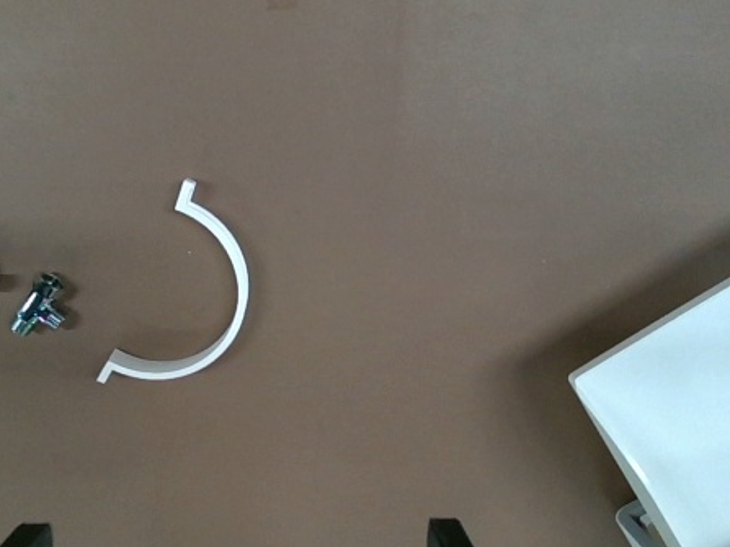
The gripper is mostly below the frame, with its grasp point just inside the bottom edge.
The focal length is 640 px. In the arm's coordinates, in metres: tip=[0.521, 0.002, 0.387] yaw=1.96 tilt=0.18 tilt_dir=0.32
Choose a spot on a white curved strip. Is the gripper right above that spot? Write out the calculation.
White curved strip: pixel (124, 363)
Where the gripper would land: (277, 245)
Offset right in the image ≈ -0.138 m
Offset up in the image ≈ -0.100 m
Image right, in the arm's axes = (cos(yaw), sin(yaw)) = (cos(1.96), sin(1.96)) = (-0.379, 0.925)
Image up, in the arm's axes = (-sin(yaw), cos(yaw)) = (-0.925, -0.379)
Move = offset right × image right + offset up × image up = -0.138 × (-0.379, 0.925) + (-0.100) × (-0.925, -0.379) = (0.145, -0.090) m
Target = tip + move = (0.521, 0.002) + (0.145, -0.090) = (0.666, -0.088) m
Length of the move = √(0.145² + (-0.090)²) = 0.171 m
Lined up (within 0.02 m)? 0.171 ≥ 0.02, so no
